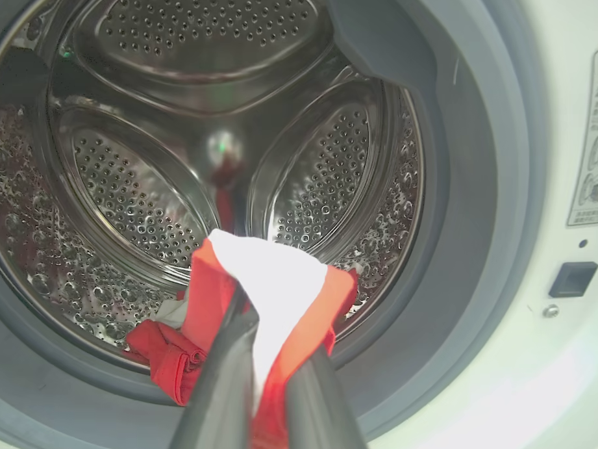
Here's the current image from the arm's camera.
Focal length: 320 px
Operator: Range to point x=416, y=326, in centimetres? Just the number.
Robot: 18
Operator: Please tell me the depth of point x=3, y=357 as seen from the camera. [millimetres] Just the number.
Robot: 147
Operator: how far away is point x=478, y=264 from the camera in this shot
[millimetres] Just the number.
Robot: 149
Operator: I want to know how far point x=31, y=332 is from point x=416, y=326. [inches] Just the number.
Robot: 9
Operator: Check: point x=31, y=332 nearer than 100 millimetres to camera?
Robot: no
